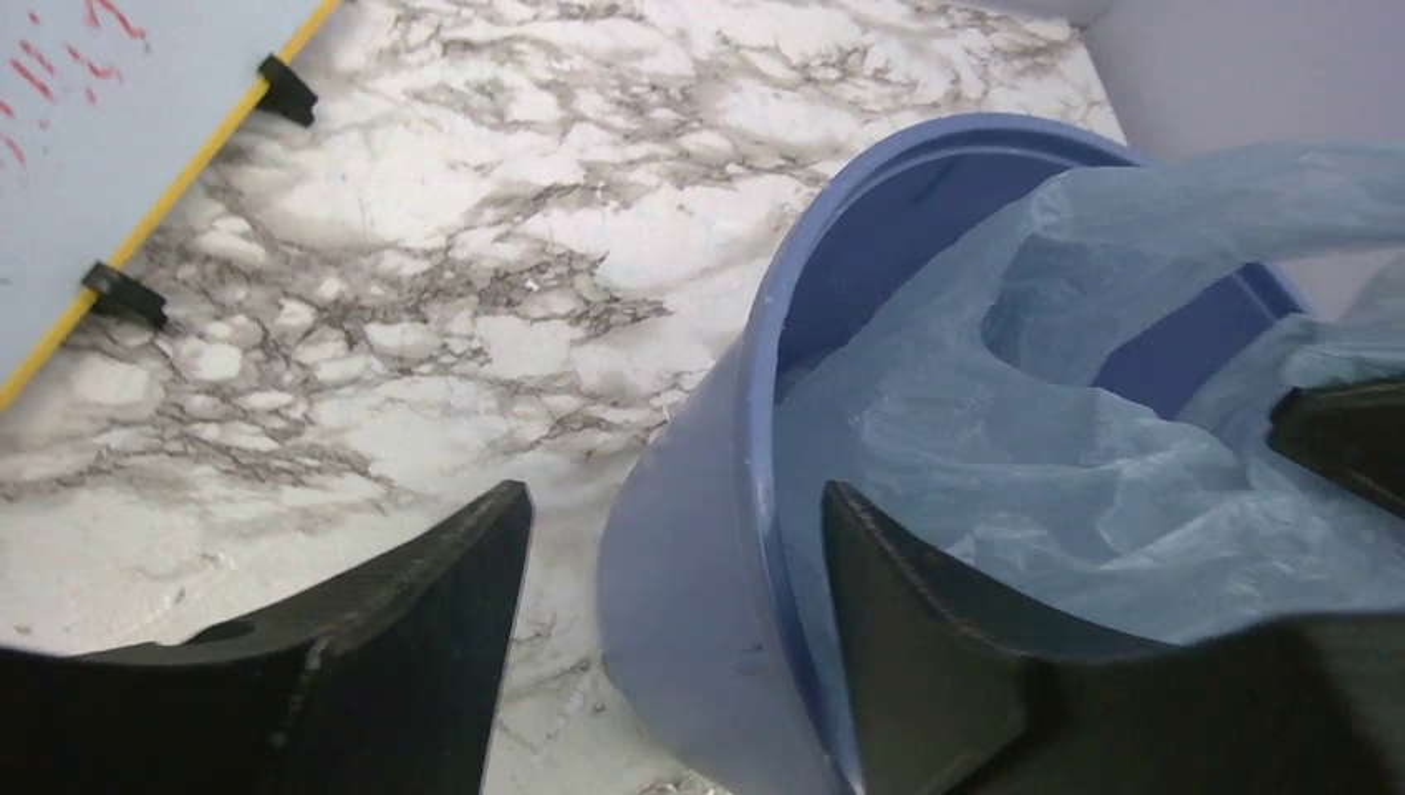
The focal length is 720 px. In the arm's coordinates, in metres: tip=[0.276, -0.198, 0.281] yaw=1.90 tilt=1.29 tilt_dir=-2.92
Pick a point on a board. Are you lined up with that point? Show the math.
Board: pixel (133, 86)
Where the gripper would land if lowered straight down: (508, 625)
Gap right in the image ≈ -0.208 m
Gap up in the image ≈ 0.233 m
Image right, in the arm's axes = (cos(yaw), sin(yaw)) = (cos(1.90), sin(1.90)) = (-0.323, 0.946)
Image up, in the arm's axes = (-sin(yaw), cos(yaw)) = (-0.946, -0.323)
Move = gap right * image right + gap up * image up = -0.208 * (-0.323, 0.946) + 0.233 * (-0.946, -0.323) = (-0.153, -0.272) m
Goal = tip + move = (0.276, -0.198) + (-0.153, -0.272) = (0.123, -0.470) m
Distance to move = sqrt((-0.153)^2 + (-0.272)^2) = 0.312 m
Lined up (within 0.02 m)? 0.312 >= 0.02, so no
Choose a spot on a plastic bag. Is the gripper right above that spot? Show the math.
Plastic bag: pixel (1109, 505)
Where the gripper would land if lowered straight down: (508, 625)
Gap right in the image ≈ 0.073 m
Gap up in the image ≈ -0.005 m (measured in the arm's xy plane; from this camera angle, the point appears above the landing spot)
Image right, in the arm's axes = (cos(yaw), sin(yaw)) = (cos(1.90), sin(1.90)) = (-0.323, 0.946)
Image up, in the arm's axes = (-sin(yaw), cos(yaw)) = (-0.946, -0.323)
Move = gap right * image right + gap up * image up = 0.073 * (-0.323, 0.946) + (-0.005) * (-0.946, -0.323) = (-0.019, 0.071) m
Goal = tip + move = (0.276, -0.198) + (-0.019, 0.071) = (0.257, -0.127) m
Distance to move = sqrt((-0.019)^2 + 0.071^2) = 0.073 m
Lined up (within 0.02 m)? 0.073 >= 0.02, so no
